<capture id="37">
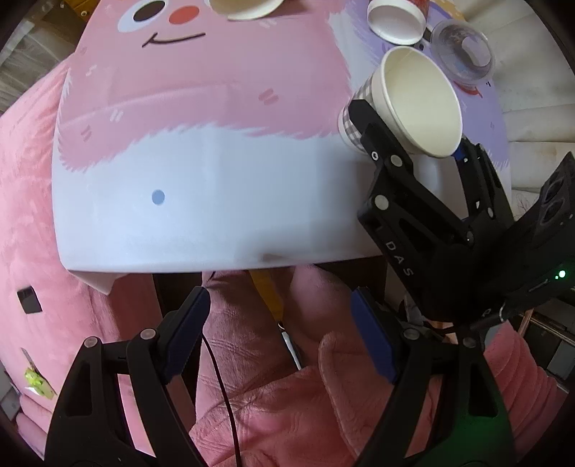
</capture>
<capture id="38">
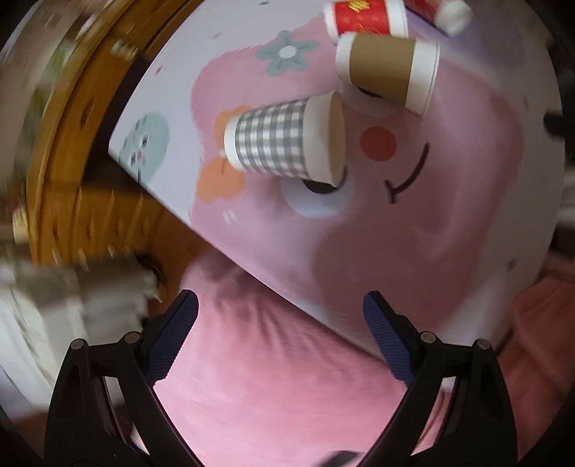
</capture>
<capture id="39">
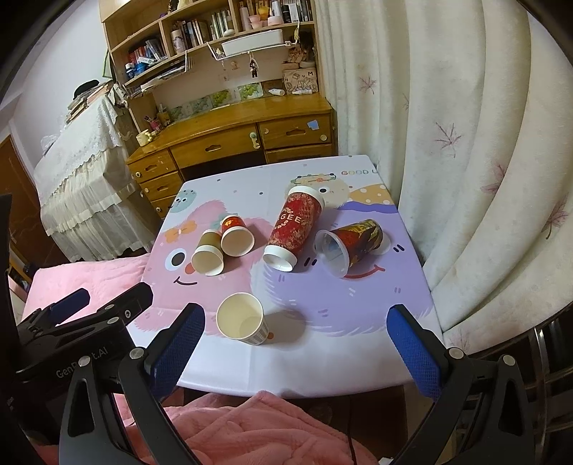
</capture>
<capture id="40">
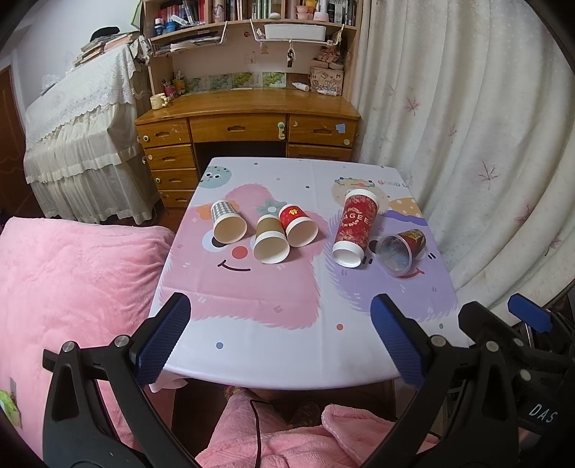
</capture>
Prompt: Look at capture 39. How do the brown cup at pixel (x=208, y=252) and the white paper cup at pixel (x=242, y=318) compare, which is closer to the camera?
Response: the white paper cup

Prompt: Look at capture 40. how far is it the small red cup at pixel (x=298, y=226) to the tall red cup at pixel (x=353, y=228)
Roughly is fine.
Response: 12cm

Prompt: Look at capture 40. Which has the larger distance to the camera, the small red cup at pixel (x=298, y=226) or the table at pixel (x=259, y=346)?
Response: the small red cup

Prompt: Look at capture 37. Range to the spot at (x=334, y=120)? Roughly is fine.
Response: 18cm

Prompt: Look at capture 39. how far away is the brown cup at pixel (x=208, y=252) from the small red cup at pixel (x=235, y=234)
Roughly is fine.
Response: 7cm

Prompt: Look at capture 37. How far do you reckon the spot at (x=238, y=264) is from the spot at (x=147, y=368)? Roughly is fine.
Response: 14cm

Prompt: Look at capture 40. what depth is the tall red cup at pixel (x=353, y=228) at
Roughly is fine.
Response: 45cm

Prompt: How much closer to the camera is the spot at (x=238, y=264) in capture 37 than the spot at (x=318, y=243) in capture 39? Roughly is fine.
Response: 25cm

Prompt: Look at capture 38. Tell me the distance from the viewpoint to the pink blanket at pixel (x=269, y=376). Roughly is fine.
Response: 37cm

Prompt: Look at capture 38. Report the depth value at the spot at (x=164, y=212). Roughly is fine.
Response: 103cm

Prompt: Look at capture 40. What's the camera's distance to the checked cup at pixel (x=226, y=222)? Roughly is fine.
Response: 47cm

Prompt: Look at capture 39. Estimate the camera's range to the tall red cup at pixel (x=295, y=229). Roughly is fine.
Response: 43cm

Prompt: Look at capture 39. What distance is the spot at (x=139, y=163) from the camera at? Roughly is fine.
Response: 102cm

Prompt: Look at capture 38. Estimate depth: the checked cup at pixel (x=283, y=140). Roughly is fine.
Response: 15cm

